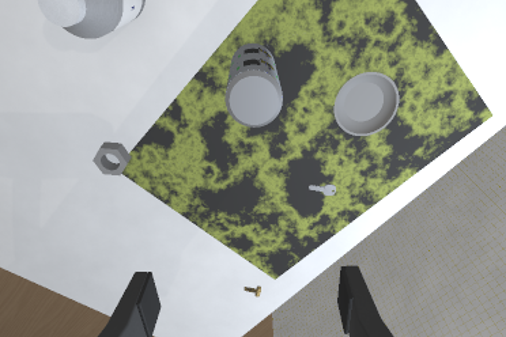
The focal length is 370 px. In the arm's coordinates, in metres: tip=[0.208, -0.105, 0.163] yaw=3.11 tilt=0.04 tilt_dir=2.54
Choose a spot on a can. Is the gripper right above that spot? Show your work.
Can: pixel (253, 87)
Going straight down, the gripper lands at: (248, 93)
Gap right in the picture ~ 0.005 m
Gap up in the picture ~ 0.006 m
Picture right, in the arm's axes = (cos(yaw), sin(yaw)) = (cos(3.11), sin(3.11)) = (-1.000, 0.032)
Picture up, in the arm's axes = (-sin(yaw), cos(yaw)) = (-0.032, -1.000)
Move = gap right * picture right + gap up * picture up = 0.005 * (-1.000, 0.032) + 0.006 * (-0.032, -1.000) = (-0.005, -0.006) m
Goal = tip + move = (0.208, -0.105) + (-0.005, -0.006) = (0.203, -0.111) m
Distance to move = sqrt((-0.005)**2 + (-0.006)**2) = 0.008 m
Lined up (within 0.02 m)? 0.008 < 0.02, so yes
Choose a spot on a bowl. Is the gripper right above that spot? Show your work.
Bowl: pixel (366, 103)
Going straight down, the gripper lands at: (248, 93)
Gap right in the picture ~ 0.148 m
Gap up in the picture ~ -0.057 m
Picture right, in the arm's axes = (cos(yaw), sin(yaw)) = (cos(3.11), sin(3.11)) = (-1.000, 0.032)
Picture up, in the arm's axes = (-sin(yaw), cos(yaw)) = (-0.032, -1.000)
Move = gap right * picture right + gap up * picture up = 0.148 * (-1.000, 0.032) + (-0.057) * (-0.032, -1.000) = (-0.146, 0.062) m
Goal = tip + move = (0.208, -0.105) + (-0.146, 0.062) = (0.062, -0.043) m
Distance to move = sqrt((-0.146)**2 + 0.062**2) = 0.159 m
Lined up (within 0.02 m)? 0.159 >= 0.02, so no
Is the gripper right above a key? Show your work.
Key: pixel (324, 189)
Going straight down, the gripper lands at: (248, 93)
Gap right in the picture ~ 0.101 m
Gap up in the picture ~ -0.184 m
Picture right, in the arm's axes = (cos(yaw), sin(yaw)) = (cos(3.11), sin(3.11)) = (-1.000, 0.032)
Picture up, in the arm's axes = (-sin(yaw), cos(yaw)) = (-0.032, -1.000)
Move = gap right * picture right + gap up * picture up = 0.101 * (-1.000, 0.032) + (-0.184) * (-0.032, -1.000) = (-0.095, 0.187) m
Goal = tip + move = (0.208, -0.105) + (-0.095, 0.187) = (0.113, 0.082) m
Distance to move = sqrt((-0.095)**2 + 0.187**2) = 0.210 m
Lined up (within 0.02 m)? 0.210 >= 0.02, so no
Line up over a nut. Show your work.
Nut: pixel (106, 163)
Going straight down, the gripper lands at: (248, 93)
Gap right in the picture ~ -0.200 m
Gap up in the picture ~ -0.122 m
Picture right, in the arm's axes = (cos(yaw), sin(yaw)) = (cos(3.11), sin(3.11)) = (-1.000, 0.032)
Picture up, in the arm's axes = (-sin(yaw), cos(yaw)) = (-0.032, -1.000)
Move = gap right * picture right + gap up * picture up = -0.200 * (-1.000, 0.032) + (-0.122) * (-0.032, -1.000) = (0.204, 0.116) m
Goal = tip + move = (0.208, -0.105) + (0.204, 0.116) = (0.412, 0.011) m
Distance to move = sqrt(0.204**2 + 0.116**2) = 0.235 m
Lined up already (within 0.02 m)? 0.235 >= 0.02, so no
